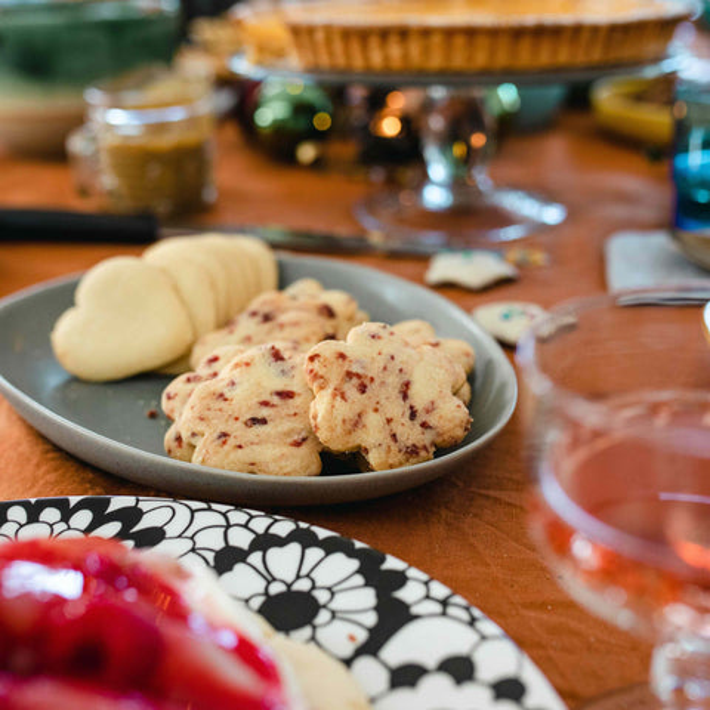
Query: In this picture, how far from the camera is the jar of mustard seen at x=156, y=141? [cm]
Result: 81.4 cm
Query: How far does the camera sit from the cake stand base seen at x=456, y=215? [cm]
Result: 82.6 cm
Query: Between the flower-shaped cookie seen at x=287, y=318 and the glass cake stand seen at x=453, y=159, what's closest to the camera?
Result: the flower-shaped cookie
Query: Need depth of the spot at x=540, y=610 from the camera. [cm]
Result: 49.8 cm
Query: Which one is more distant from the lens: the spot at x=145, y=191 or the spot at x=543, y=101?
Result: the spot at x=543, y=101
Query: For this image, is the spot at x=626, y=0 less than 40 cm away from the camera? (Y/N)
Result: N
